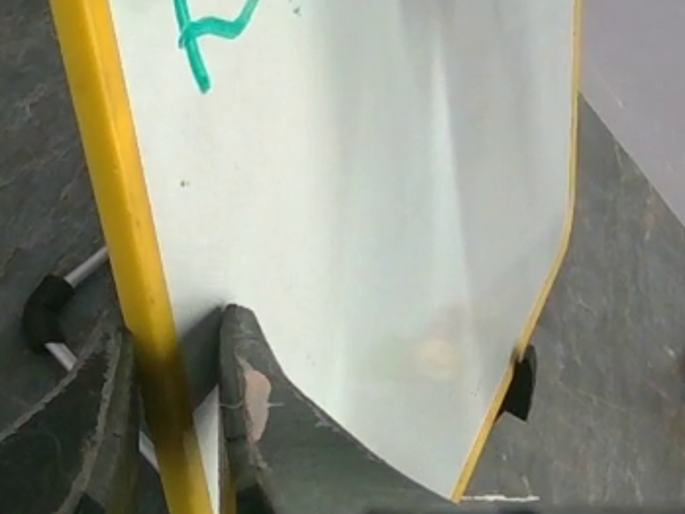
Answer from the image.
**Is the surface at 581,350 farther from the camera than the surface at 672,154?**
No

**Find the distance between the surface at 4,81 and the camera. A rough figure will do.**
29 cm

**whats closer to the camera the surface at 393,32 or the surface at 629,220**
The surface at 393,32

